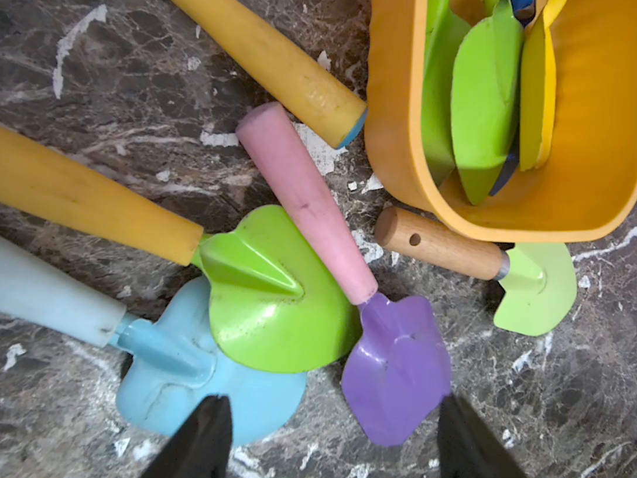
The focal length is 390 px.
In this image, the purple shovel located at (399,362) sits on the gripper's right.
The purple shovel appears at a camera distance of 21.2 centimeters.
